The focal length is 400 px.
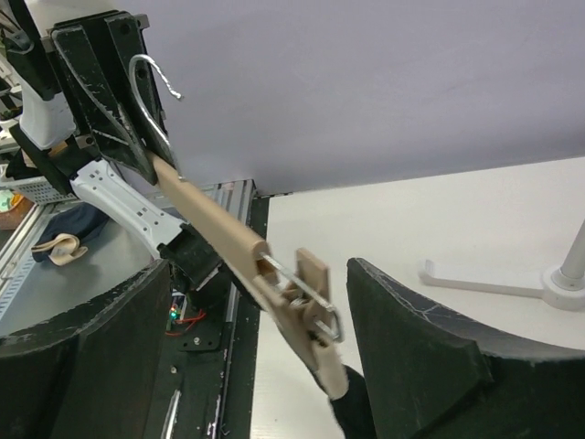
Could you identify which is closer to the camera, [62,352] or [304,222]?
[62,352]

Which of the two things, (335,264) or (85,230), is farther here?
(85,230)

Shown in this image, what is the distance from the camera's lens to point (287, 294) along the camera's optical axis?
16.7 cm

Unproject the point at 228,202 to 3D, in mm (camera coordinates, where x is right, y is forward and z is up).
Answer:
(-137, 837, 36)

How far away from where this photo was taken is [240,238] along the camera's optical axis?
0.184m

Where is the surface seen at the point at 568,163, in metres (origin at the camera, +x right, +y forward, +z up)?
(0.492, 0.744, 0.101)

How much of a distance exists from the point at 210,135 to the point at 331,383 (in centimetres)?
70.5

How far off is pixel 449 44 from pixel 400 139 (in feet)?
0.625

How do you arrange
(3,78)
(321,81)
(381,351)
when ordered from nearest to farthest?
1. (381,351)
2. (321,81)
3. (3,78)

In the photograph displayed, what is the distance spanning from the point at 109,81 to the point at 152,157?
6.5 cm

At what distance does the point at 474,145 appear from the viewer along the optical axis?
2.675 ft

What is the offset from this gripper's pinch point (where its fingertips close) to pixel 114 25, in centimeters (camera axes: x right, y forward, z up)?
(-11.4, 12.3, 15.6)

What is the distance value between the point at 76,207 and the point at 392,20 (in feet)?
2.444

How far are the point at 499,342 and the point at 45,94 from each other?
0.479m

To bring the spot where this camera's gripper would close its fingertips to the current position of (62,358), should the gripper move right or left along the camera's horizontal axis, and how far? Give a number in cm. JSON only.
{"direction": "left", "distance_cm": 2.7}

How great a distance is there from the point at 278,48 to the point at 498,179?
461 millimetres

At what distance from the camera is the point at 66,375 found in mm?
67

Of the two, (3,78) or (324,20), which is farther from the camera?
(3,78)

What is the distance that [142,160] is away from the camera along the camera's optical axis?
0.910 feet

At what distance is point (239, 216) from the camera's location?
31.46 inches

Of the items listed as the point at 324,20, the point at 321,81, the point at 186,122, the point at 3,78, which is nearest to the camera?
the point at 324,20

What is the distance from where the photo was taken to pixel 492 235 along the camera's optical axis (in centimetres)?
65.7

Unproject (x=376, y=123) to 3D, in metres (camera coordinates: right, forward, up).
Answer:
(0.161, 0.784, 0.186)

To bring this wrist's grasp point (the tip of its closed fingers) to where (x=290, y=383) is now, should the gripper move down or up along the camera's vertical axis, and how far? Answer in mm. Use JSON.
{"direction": "down", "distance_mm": 206}

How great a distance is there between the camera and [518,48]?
0.682 meters

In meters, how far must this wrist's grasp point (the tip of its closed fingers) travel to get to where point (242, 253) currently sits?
0.036

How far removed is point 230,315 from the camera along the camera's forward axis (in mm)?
627
